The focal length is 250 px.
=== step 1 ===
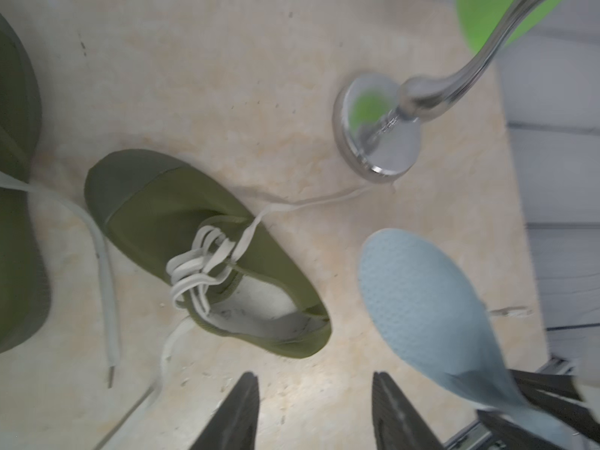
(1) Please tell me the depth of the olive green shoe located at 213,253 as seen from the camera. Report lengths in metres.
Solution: 0.206 metres.
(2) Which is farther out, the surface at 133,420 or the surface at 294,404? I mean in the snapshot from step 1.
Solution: The surface at 294,404.
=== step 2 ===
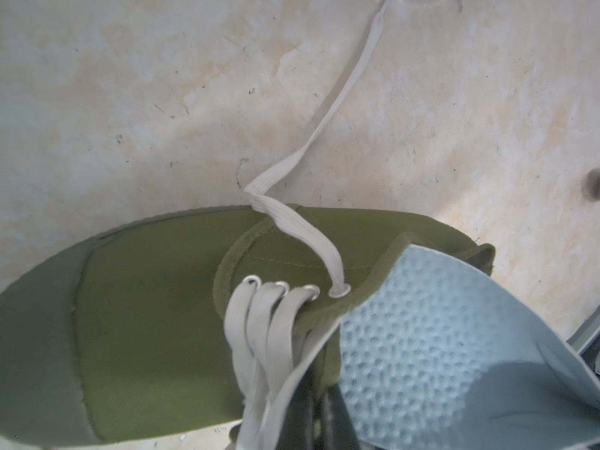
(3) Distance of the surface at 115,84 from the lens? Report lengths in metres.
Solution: 0.131 metres.
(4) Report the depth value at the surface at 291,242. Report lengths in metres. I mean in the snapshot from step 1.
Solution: 0.312 metres.
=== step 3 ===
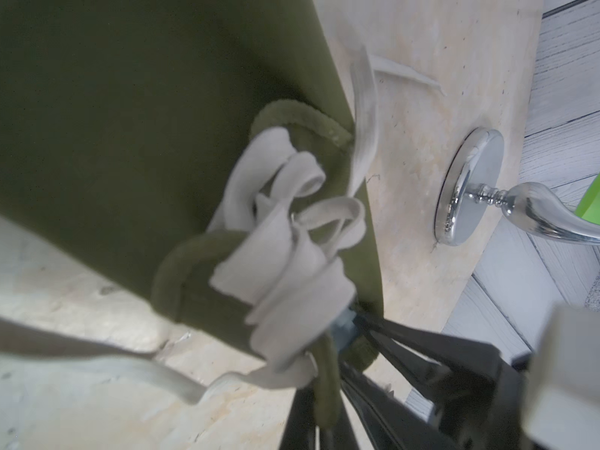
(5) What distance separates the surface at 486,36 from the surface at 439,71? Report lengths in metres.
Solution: 0.095 metres.
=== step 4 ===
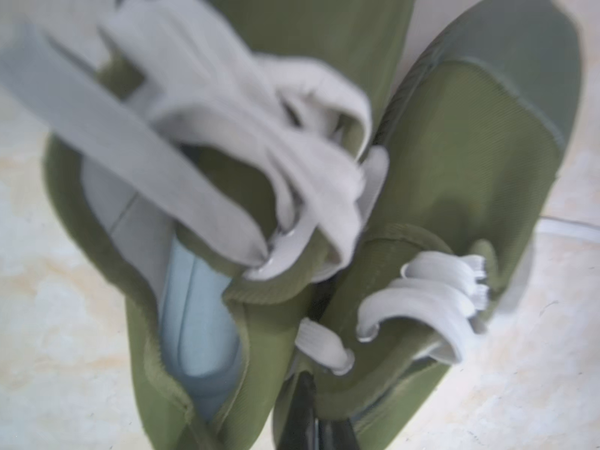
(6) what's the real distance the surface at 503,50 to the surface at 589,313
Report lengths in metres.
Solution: 0.239 metres.
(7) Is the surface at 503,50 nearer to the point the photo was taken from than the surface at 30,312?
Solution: Yes.
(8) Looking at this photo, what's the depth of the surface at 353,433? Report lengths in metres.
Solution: 0.061 metres.
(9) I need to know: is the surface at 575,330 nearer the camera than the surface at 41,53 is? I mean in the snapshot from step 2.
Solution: No.
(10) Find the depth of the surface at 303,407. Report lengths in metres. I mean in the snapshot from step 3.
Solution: 0.071 metres.
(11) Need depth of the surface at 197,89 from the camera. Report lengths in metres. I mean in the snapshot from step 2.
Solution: 0.142 metres.
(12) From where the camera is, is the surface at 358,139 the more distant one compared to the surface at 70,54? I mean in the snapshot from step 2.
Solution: Yes.
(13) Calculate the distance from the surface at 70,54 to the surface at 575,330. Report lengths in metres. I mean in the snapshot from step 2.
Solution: 0.528 metres.
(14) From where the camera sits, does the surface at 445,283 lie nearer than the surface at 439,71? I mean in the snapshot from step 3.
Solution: No.
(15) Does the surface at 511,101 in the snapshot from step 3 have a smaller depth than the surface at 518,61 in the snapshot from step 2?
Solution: No.
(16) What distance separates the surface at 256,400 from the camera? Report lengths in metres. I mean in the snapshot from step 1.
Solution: 0.085 metres.
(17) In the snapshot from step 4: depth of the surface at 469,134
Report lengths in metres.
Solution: 0.098 metres.
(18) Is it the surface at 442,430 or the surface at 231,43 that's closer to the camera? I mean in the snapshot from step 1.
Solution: The surface at 231,43.
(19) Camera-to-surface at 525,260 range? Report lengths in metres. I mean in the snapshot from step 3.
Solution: 0.590 metres.
